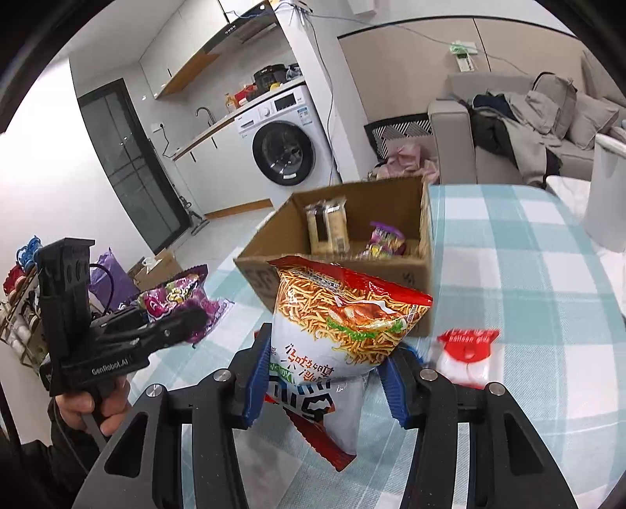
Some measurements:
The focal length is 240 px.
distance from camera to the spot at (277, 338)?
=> 10 cm
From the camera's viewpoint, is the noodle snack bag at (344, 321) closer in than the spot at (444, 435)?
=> no
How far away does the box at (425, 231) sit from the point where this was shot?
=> 18 cm
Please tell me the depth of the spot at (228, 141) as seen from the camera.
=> 186 cm
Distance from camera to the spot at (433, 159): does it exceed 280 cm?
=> no
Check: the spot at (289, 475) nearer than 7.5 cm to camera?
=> no
